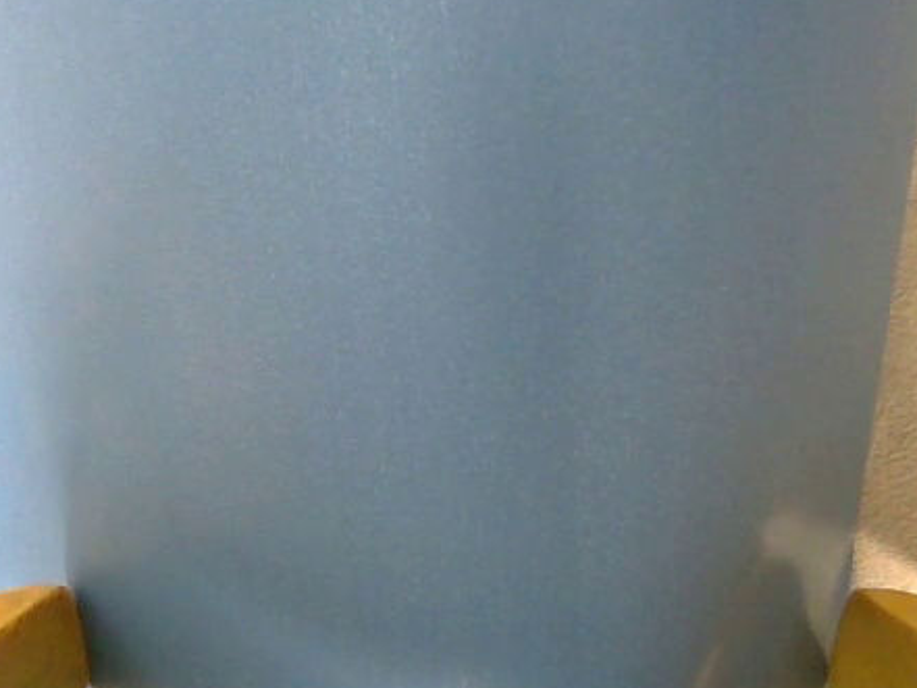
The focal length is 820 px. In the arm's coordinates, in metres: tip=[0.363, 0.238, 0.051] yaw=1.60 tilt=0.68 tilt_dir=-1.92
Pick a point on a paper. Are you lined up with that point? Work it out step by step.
Paper: at (362, 275)
Going straight down, the gripper lands at: (458, 627)
Gap right in the image ≈ 0.012 m, ignoring height (the point only appears left of the landing spot because of the viewpoint)
Gap up in the image ≈ 0.046 m
Image right, in the arm's axes = (cos(yaw), sin(yaw)) = (cos(1.60), sin(1.60)) = (-0.029, 1.000)
Image up, in the arm's axes = (-sin(yaw), cos(yaw)) = (-1.000, -0.029)
Move = gap right · image right + gap up · image up = 0.012 · (-0.029, 1.000) + 0.046 · (-1.000, -0.029) = (-0.046, 0.011) m
Target = tip + move = (0.363, 0.238) + (-0.046, 0.011) = (0.317, 0.249) m
Length of the move = √((-0.046)² + 0.011²) = 0.047 m
Lined up (within 0.02 m)? 0.047 ≥ 0.02, so no
